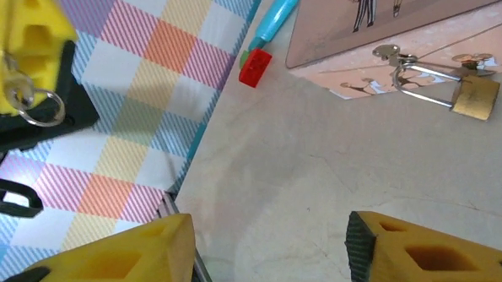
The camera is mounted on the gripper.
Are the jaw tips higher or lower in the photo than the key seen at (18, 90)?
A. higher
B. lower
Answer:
B.
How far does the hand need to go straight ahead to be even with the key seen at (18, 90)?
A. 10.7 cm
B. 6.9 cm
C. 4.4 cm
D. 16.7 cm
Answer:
C.
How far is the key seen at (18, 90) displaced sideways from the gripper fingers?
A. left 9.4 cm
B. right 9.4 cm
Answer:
A.
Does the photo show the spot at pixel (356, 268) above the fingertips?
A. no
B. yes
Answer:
A.
